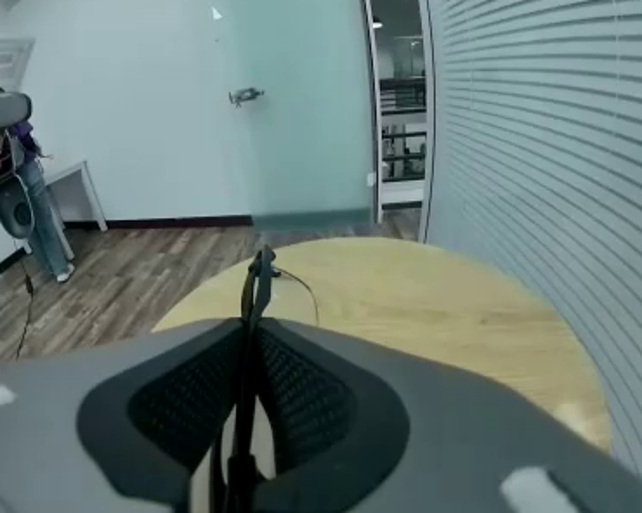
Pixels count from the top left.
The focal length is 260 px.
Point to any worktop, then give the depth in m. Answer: (457, 309), 0.37 m
